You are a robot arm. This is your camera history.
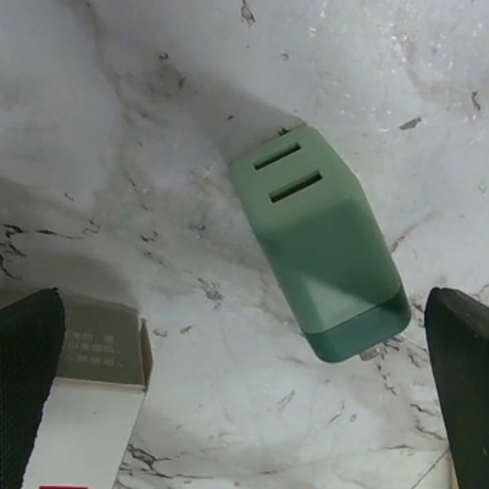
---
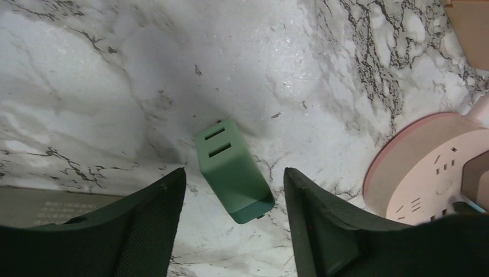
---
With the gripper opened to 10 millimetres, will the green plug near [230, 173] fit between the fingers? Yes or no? No.
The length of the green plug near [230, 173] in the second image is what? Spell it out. Fifty-seven millimetres.
